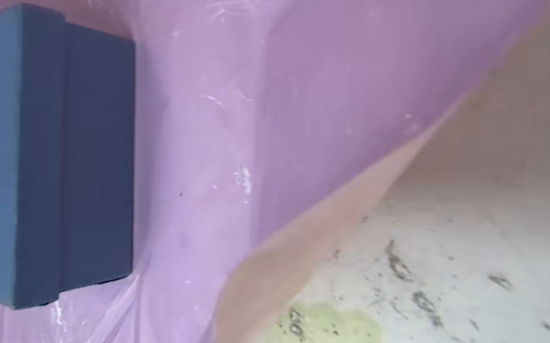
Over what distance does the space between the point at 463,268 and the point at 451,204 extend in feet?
0.070

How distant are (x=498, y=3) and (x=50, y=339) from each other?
0.298 metres

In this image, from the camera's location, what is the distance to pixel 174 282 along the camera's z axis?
0.244 meters

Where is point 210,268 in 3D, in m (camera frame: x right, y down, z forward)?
(-0.034, 0.044, 0.234)

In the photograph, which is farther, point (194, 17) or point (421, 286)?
point (194, 17)

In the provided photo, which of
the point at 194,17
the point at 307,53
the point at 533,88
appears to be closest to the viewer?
the point at 533,88

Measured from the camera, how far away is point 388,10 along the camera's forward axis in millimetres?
194

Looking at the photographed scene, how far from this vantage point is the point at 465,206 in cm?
18.4

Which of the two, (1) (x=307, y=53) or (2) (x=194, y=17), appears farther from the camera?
(2) (x=194, y=17)

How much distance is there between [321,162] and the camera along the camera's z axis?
8.20 inches

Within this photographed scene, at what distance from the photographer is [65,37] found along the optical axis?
21.4cm

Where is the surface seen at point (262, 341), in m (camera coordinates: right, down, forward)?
(-0.008, 0.072, 0.223)

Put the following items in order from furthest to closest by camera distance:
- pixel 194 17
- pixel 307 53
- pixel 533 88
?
pixel 194 17
pixel 307 53
pixel 533 88

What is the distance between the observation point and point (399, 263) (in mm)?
194

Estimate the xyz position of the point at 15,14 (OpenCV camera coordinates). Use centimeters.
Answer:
(-11.9, -6.7, 19.5)

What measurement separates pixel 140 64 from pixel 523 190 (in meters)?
0.190

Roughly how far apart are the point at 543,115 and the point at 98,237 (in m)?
0.197

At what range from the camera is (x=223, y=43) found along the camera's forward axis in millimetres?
228

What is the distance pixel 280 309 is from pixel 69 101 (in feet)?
0.444

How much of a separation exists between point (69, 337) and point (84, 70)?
6.29 inches

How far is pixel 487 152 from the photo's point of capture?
0.180m

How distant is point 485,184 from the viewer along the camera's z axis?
18.0 centimetres
